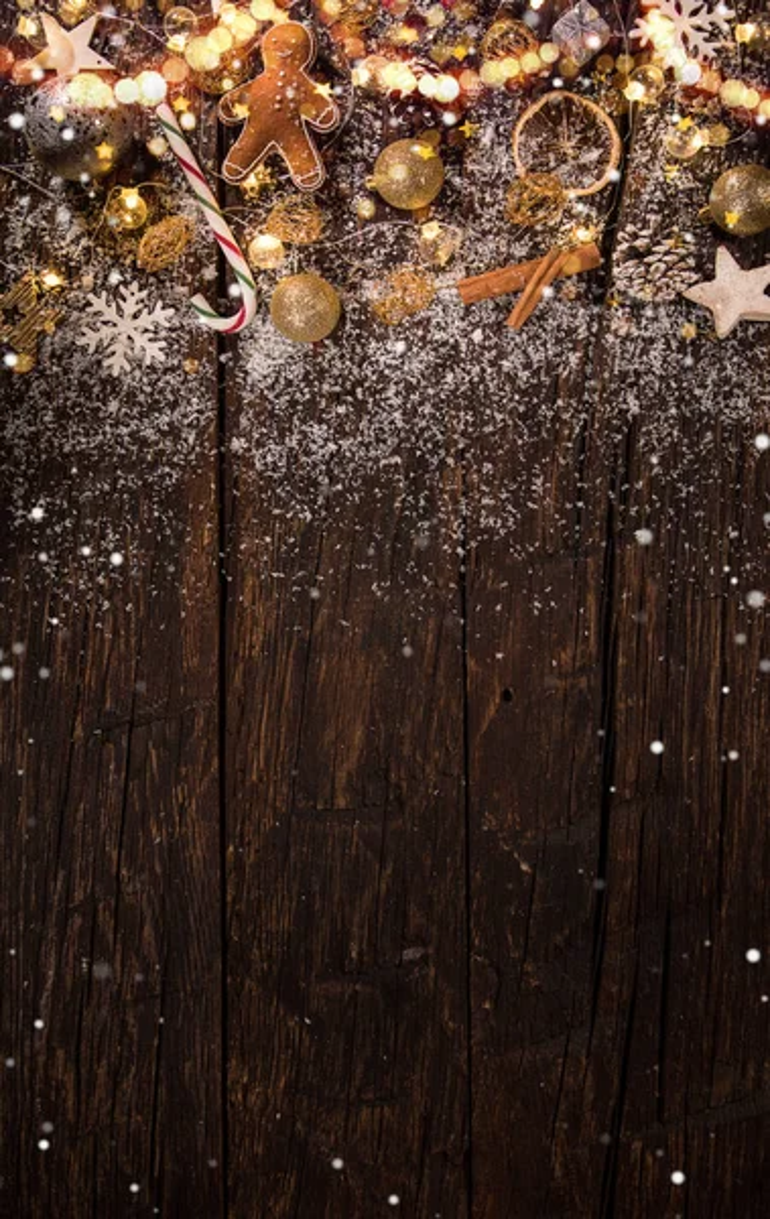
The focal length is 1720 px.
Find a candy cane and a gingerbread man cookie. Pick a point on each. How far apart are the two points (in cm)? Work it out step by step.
Candy cane: pixel (216, 228), depth ~ 93.6 cm
Gingerbread man cookie: pixel (281, 110), depth ~ 92.3 cm
Difference in the image plane ~ 7.0 cm
Depth difference = 93.6 - 92.3 = 1.3 cm
Distance = sqrt(difference in the image plane**2 + depth difference**2) = sqrt(7.0**2 + 1.3**2) = 7.1 cm
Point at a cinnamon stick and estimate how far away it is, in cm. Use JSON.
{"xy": [521, 275], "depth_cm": 95.2}
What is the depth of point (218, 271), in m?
0.965
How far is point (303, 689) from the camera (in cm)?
97.7
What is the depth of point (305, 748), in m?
0.980
